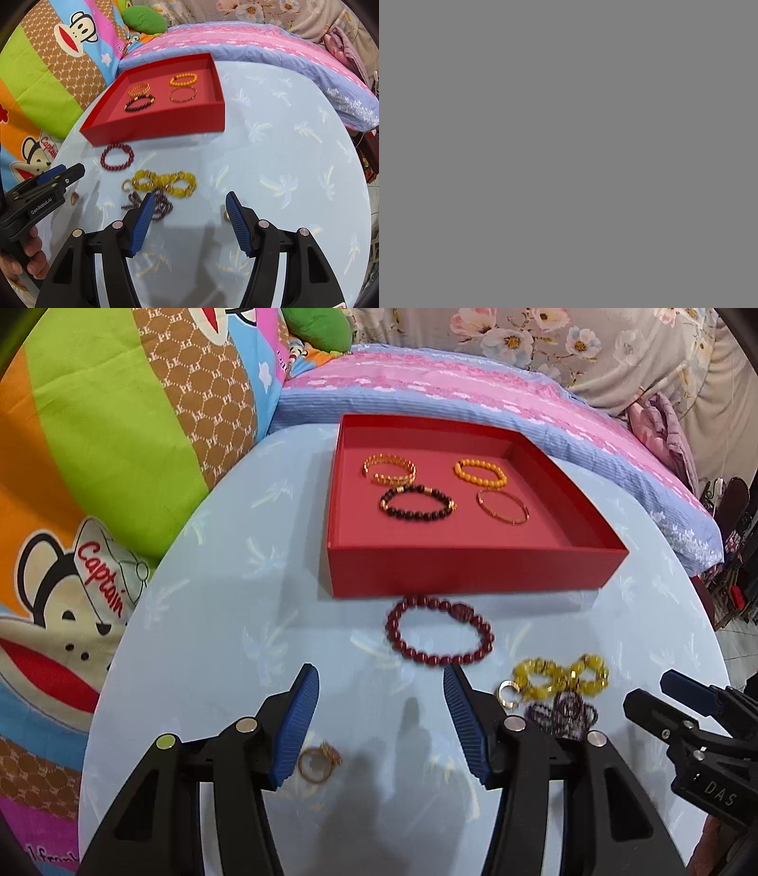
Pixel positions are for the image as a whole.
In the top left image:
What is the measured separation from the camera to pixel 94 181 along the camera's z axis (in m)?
0.20

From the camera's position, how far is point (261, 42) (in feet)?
1.26

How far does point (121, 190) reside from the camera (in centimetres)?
18.1

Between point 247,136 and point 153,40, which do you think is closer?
point 247,136

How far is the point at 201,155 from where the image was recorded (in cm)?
18.8

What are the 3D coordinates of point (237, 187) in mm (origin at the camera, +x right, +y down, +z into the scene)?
(54, 31, 157)

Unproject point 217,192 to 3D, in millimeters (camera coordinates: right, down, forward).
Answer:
(30, 37, 159)

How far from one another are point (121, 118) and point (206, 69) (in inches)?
10.57

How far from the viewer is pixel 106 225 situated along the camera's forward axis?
0.513 ft

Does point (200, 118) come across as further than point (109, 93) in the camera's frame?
No

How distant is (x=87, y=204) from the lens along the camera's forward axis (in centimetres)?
17.7

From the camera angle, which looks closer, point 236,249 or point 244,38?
point 236,249

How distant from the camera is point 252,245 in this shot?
62 millimetres

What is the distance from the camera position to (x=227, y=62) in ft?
1.13

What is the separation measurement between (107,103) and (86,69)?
0.23 meters

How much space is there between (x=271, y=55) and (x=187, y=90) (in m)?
0.32

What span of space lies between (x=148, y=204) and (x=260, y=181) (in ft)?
0.41

